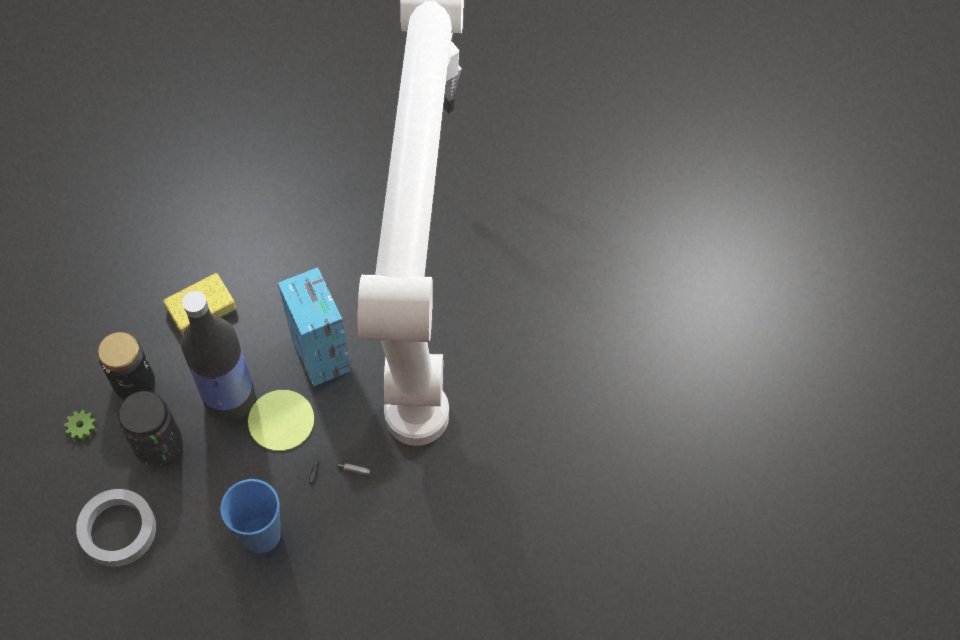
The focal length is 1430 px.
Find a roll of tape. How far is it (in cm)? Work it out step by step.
Pixel: (100, 506)
Edge pixels: (88, 555), (143, 500)
Size in pixels = √((143 − 88)² + (555 − 500)²) = 78 px
Real size ≈ 10.4 cm
Depth = focal length × real size / size in pixels = 1430 × 10.4 / 78 = 190.7 cm
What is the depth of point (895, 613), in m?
1.956
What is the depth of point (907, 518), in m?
2.019
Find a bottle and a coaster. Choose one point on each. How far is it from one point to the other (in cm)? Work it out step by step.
Bottle: at (216, 361), depth ≈ 191.4 cm
Coaster: at (281, 420), depth ≈ 207.9 cm
Gap in the image plane ≈ 11.1 cm
Depth gap = 207.9 − 191.4 = 16.5 cm
Distance = √(gap in the image plane² + depth gap²) = √(11.1² + 16.5²) = 19.9 cm
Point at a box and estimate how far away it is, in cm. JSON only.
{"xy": [315, 326], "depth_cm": 196.2}
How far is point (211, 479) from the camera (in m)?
2.041
